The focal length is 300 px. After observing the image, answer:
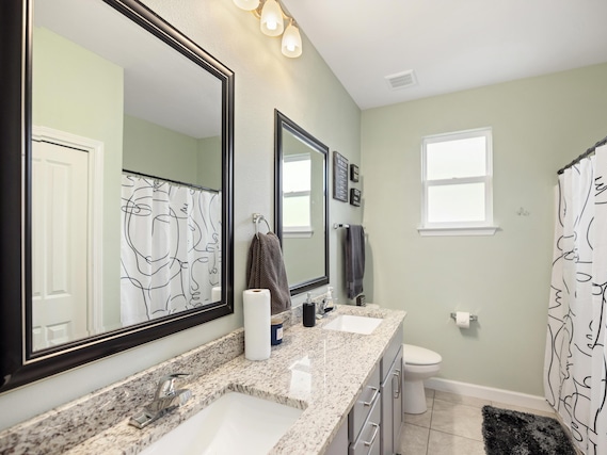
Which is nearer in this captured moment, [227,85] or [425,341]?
[227,85]

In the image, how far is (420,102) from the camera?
270 cm

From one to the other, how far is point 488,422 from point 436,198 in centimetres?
174

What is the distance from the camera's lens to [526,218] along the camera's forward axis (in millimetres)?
2321

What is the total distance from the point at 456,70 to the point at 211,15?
188 cm

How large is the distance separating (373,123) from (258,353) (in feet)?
7.94

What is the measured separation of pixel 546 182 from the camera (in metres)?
2.26

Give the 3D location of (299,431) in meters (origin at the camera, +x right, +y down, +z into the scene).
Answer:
(-0.01, 0.52, 0.77)

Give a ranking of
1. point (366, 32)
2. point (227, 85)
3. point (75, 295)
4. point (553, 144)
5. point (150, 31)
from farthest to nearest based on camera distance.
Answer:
point (553, 144), point (366, 32), point (227, 85), point (150, 31), point (75, 295)

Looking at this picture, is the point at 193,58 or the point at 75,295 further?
the point at 193,58

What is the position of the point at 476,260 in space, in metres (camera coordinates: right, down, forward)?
(1.45, 0.28, 2.47)

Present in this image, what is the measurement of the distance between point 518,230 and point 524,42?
134cm

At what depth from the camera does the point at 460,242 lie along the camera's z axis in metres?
2.53

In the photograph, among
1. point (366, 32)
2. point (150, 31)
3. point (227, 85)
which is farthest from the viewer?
point (366, 32)

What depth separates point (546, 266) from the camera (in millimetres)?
2262

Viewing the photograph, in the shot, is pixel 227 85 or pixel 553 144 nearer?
pixel 227 85

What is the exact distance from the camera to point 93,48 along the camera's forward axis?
2.64 ft

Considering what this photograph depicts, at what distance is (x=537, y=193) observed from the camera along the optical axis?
229 cm

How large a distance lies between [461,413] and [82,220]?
8.76 feet

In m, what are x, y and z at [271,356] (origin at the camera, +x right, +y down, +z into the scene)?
(-0.13, 0.53, 1.25)

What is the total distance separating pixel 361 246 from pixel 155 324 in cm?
194

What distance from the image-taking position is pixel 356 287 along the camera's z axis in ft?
8.18

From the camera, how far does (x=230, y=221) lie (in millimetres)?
1261
